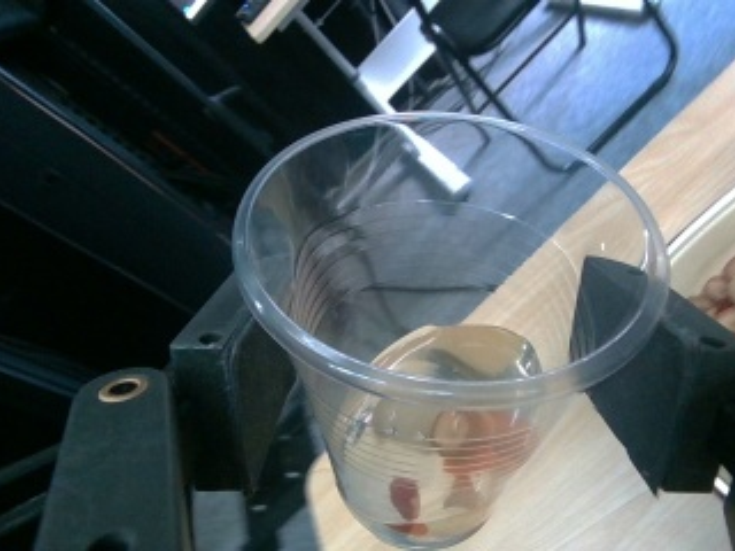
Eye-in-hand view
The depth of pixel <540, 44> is 1.63 m.
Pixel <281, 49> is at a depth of 1.78 m.
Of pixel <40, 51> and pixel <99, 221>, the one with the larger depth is pixel <40, 51>.
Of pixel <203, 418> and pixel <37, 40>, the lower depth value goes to pixel <203, 418>.
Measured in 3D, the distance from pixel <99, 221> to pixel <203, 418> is 1.21 m.
